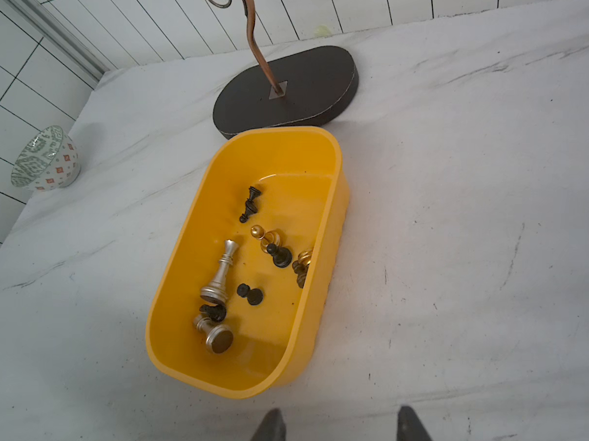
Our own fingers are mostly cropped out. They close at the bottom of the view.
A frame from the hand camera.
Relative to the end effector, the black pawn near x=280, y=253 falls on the left.
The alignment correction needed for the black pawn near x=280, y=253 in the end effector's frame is 2.5 inches to the left and 3.1 inches down.
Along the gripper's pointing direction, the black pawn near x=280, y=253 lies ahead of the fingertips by 9.4 inches.
